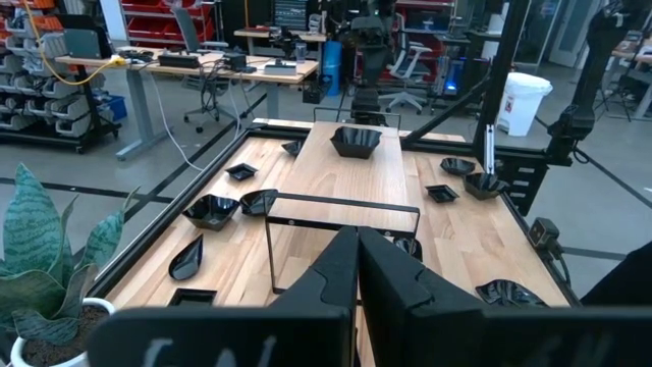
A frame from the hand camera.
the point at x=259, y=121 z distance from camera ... 1165 millimetres
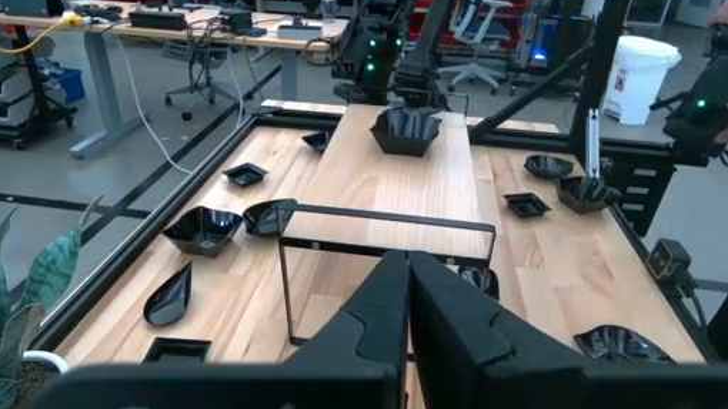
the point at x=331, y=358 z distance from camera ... 60 millimetres
